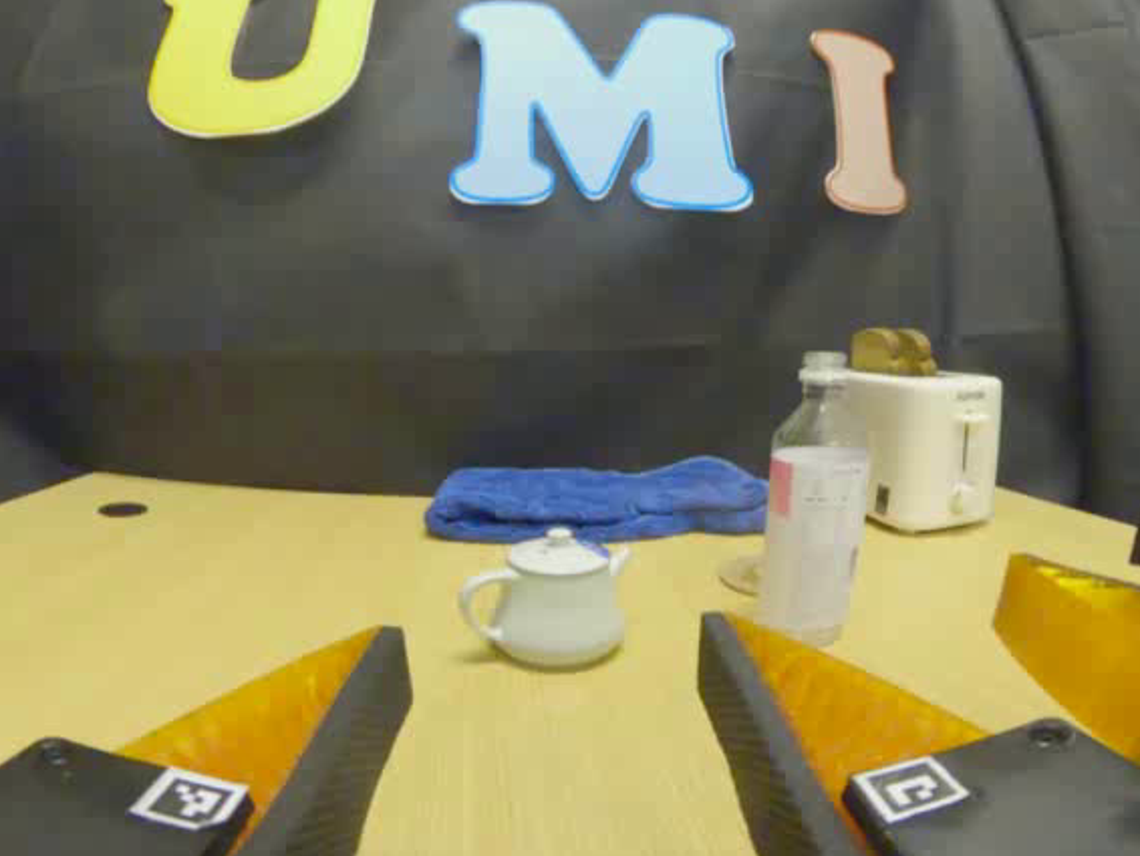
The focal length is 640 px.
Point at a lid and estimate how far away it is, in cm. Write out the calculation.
Pixel: (556, 552)
Opposite edges: (508, 551), (607, 551)
Size in the image = 607 − 508 = 99 px
True size ≈ 5.9 cm
Distance from the camera = focal length × true size ÷ size in the image = 640 × 5.9 ÷ 99 = 38.1 cm
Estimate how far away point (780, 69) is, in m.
0.78
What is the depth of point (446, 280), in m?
0.75
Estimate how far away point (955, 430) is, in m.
0.52
